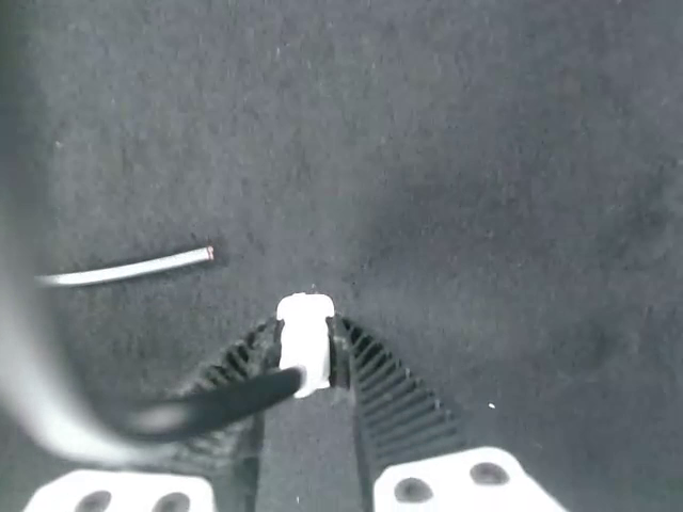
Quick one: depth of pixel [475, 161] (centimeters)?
Approx. 16.9 centimeters.
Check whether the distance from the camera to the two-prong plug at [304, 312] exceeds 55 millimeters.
Yes.
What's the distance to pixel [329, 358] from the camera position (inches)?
Approx. 4.7 inches.
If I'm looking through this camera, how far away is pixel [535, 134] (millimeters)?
Approx. 169 millimeters.
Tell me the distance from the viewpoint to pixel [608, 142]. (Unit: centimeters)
Approx. 17.1 centimeters.
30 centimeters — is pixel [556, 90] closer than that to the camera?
Yes.
